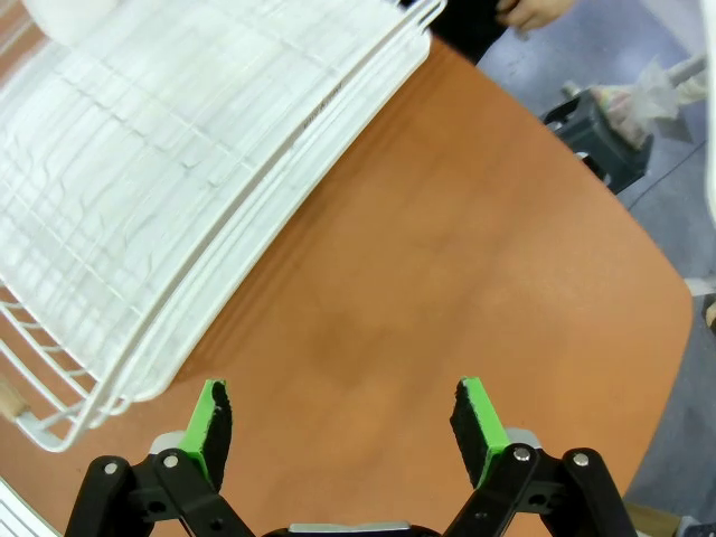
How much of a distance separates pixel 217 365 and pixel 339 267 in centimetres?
11.7

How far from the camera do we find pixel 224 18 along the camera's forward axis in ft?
1.042

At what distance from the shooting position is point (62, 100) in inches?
11.12

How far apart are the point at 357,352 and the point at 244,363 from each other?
0.084 metres

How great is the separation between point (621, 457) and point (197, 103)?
528 mm

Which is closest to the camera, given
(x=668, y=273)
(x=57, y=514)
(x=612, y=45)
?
(x=57, y=514)

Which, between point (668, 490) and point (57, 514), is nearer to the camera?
point (57, 514)

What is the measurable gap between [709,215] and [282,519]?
2187mm

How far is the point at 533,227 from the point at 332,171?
7.21 inches

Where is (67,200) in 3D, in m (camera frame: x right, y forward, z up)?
(-0.244, 0.276, 0.063)

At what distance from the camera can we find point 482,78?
0.353 metres

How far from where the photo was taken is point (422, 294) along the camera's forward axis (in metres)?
0.316

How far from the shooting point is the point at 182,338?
0.272m

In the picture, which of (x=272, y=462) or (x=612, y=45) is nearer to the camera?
(x=272, y=462)

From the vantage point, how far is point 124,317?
10.82 inches

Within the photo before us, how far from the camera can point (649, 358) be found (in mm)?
352

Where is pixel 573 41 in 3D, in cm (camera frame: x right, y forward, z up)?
(94.2, 140.6, 103.0)

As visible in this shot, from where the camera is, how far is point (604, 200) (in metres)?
0.363

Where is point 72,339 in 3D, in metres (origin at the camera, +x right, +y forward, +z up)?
(-0.228, 0.264, -0.050)

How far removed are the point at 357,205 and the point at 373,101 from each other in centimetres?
9.2

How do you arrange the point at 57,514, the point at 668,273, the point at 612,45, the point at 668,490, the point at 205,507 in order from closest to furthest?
1. the point at 205,507
2. the point at 57,514
3. the point at 668,273
4. the point at 668,490
5. the point at 612,45

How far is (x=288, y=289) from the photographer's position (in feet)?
0.981

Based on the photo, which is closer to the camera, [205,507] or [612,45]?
[205,507]
